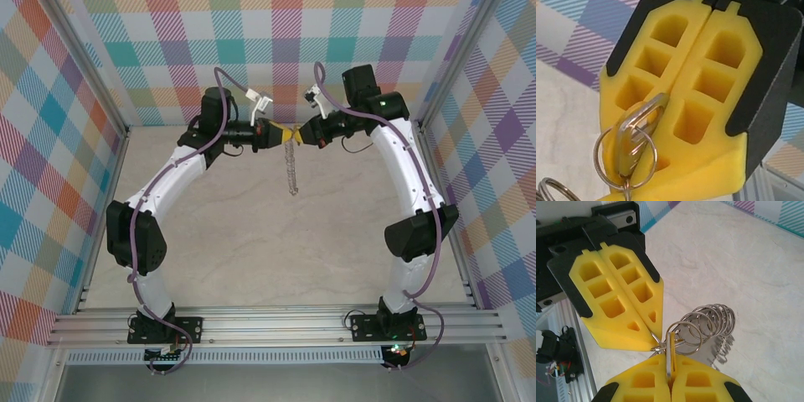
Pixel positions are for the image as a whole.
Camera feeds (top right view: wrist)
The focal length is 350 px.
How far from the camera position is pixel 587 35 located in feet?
2.29

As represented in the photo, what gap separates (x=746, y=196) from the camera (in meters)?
0.71

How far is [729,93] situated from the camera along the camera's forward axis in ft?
0.32

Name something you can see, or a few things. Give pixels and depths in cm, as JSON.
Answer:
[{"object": "key", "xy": [634, 136], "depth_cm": 9.7}]

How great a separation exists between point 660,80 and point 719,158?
0.03m

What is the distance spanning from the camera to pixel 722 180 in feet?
0.35

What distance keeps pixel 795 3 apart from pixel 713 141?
0.05 m

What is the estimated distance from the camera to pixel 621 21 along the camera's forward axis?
2.222 feet

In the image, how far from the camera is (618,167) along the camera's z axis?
0.10 meters

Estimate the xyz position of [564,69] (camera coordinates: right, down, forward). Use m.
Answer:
(-0.232, -0.068, 0.745)

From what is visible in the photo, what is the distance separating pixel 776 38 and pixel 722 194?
0.05 m

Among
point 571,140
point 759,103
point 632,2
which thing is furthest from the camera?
point 632,2

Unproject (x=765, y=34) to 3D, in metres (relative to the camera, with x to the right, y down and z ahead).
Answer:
(0.026, -0.018, 0.100)

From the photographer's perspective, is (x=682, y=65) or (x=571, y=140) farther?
(x=571, y=140)

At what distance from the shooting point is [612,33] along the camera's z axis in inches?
27.29

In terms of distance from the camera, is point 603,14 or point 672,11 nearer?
point 672,11

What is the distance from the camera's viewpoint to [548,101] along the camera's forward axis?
0.59 m

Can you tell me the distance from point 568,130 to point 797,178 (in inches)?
22.36
